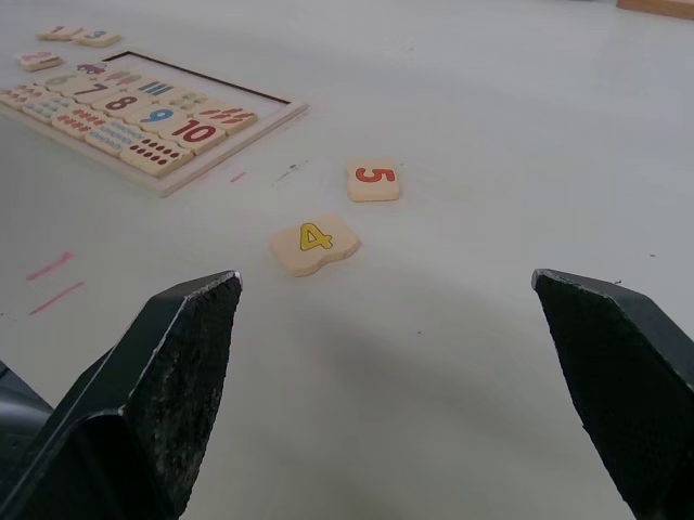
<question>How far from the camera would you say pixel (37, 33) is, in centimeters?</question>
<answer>40.2</answer>
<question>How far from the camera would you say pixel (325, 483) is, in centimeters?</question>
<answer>12.1</answer>
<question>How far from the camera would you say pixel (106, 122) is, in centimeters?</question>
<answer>27.4</answer>
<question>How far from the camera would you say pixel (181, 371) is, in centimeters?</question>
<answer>6.9</answer>
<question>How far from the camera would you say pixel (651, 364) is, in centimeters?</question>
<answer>6.4</answer>
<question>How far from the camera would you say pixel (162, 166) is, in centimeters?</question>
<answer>23.8</answer>
